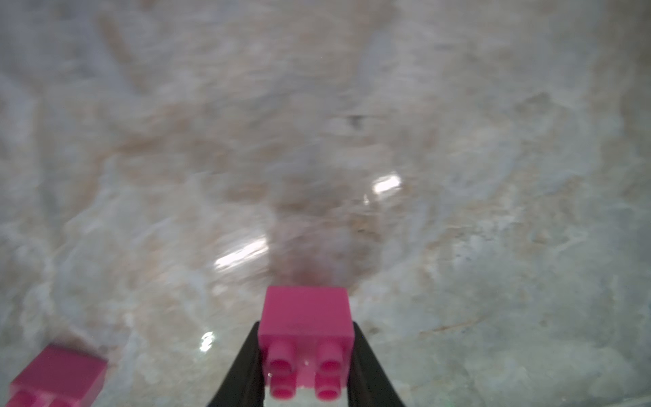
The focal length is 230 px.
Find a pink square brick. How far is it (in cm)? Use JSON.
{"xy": [306, 334], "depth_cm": 7.3}
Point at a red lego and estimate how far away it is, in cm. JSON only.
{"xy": [62, 379], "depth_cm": 12.1}
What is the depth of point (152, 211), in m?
0.092
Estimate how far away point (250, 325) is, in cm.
12.0
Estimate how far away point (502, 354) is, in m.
0.130
